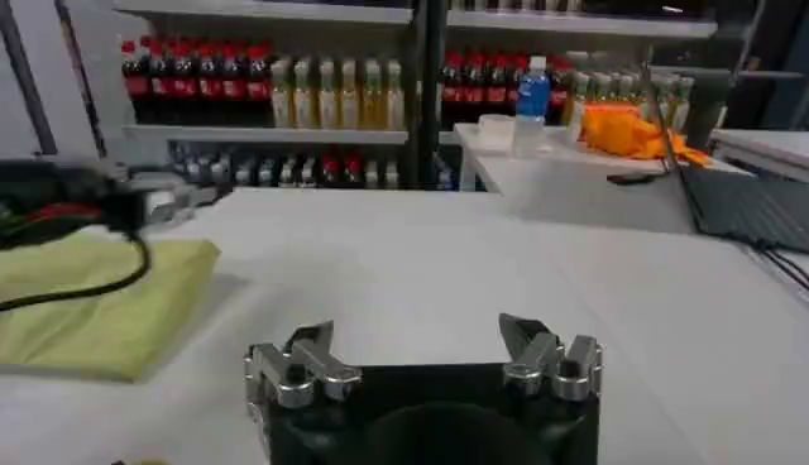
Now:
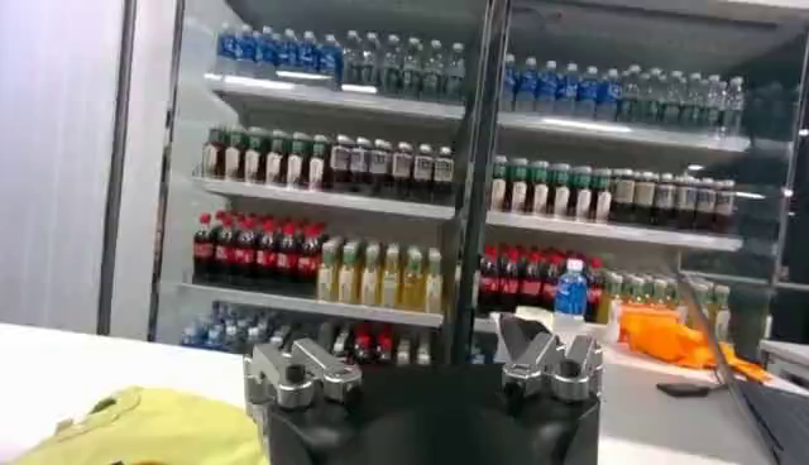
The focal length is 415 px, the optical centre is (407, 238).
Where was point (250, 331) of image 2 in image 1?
[213, 168]
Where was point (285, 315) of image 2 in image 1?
[246, 147]
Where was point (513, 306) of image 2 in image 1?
[477, 115]
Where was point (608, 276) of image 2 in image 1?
[575, 76]
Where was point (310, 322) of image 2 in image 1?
[273, 152]
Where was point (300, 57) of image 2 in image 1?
out of view
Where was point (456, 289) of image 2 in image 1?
[419, 103]
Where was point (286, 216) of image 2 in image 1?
[223, 36]
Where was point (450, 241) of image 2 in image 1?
[409, 50]
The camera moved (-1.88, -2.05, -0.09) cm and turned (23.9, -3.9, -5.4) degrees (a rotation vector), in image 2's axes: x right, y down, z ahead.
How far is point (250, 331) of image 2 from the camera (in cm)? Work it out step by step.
Same point in image 1: (213, 168)
Lens distortion: small
With the camera's turn undone = (213, 168) rotated by (-23.9, 3.9, 5.4) degrees = (244, 327)
Parallax in x = 244 - 250 = -6 px, too small to triangulate
Estimated depth ≈ 137.2 cm
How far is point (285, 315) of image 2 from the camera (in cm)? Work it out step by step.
Same point in image 1: (246, 147)
Lens distortion: small
With the camera's turn undone = (246, 147) rotated by (-23.9, 3.9, 5.4) degrees = (280, 309)
Parallax in y = 309 - 315 = -6 px, too small to triangulate
Estimated depth ≈ 155.1 cm
